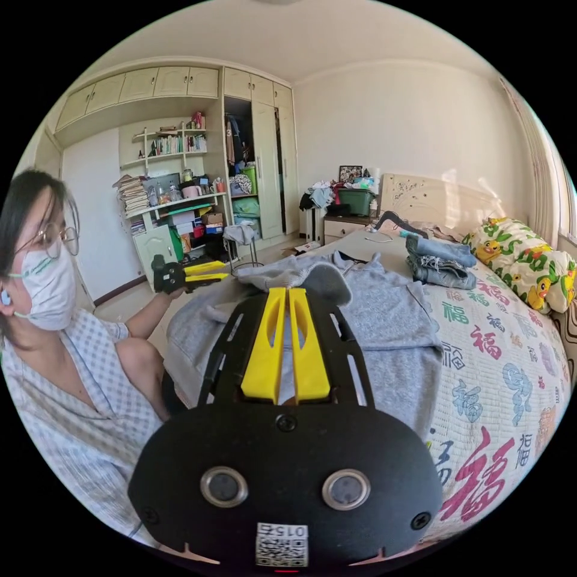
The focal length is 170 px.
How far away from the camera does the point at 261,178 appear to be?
212.0 centimetres

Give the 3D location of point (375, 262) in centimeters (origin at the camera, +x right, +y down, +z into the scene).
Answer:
(33.0, -10.7, 57.4)

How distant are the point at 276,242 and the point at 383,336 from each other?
2.61 m

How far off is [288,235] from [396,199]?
180.3cm

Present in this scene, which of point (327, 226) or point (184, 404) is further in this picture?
point (327, 226)

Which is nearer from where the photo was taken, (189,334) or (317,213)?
(189,334)

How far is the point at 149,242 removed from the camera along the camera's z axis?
4.735ft

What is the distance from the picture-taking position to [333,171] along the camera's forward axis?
83.33 inches

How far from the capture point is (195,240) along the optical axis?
83.38 inches

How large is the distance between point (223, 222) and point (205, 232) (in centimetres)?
30.6

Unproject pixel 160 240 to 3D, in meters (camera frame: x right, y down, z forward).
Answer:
(-1.415, -0.569, 1.529)

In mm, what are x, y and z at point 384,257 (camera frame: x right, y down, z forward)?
(500, -170, 767)

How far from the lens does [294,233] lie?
292.9cm

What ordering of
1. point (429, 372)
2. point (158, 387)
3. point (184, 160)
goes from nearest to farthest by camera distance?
1. point (429, 372)
2. point (158, 387)
3. point (184, 160)

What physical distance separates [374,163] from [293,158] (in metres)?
1.30

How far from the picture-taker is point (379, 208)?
1.84 meters

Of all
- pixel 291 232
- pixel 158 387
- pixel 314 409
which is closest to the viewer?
pixel 314 409

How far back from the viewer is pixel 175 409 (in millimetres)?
250

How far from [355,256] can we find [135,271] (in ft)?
8.76

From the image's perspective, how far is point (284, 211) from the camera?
8.572 ft

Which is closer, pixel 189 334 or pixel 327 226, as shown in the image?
pixel 189 334

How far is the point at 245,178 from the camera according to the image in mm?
2002

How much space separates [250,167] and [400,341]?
2.60 metres
